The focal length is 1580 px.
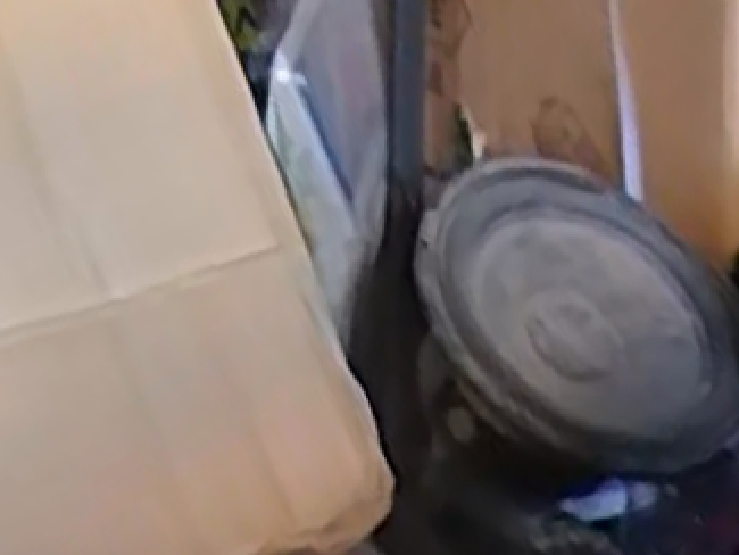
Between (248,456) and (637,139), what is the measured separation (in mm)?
394

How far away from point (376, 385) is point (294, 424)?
0.299 m

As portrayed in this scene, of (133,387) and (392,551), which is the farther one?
(392,551)

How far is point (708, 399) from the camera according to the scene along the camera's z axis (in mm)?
838

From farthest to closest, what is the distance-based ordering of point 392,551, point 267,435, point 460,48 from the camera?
point 460,48, point 392,551, point 267,435

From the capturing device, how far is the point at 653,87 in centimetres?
90.5

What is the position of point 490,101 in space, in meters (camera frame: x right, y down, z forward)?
(0.081, -0.119, 1.062)

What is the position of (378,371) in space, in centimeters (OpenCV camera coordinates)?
(0.6, 5.5, 92.9)

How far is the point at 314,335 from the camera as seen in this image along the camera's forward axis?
651mm

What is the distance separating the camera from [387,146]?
0.925m

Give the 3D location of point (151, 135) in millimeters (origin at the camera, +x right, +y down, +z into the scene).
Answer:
(-90, -59, 660)

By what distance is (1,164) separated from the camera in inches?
25.54

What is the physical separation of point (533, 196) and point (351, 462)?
0.939ft

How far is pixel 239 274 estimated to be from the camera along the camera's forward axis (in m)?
0.659

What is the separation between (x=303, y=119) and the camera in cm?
82.5

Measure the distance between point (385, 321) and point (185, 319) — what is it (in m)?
0.281

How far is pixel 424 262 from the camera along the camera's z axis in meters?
0.790

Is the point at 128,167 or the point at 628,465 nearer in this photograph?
the point at 128,167

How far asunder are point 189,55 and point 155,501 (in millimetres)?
187

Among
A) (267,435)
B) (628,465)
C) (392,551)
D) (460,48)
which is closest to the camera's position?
(267,435)

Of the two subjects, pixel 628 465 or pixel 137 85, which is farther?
pixel 628 465

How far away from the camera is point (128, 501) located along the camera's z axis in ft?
2.009

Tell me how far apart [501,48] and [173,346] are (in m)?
0.470
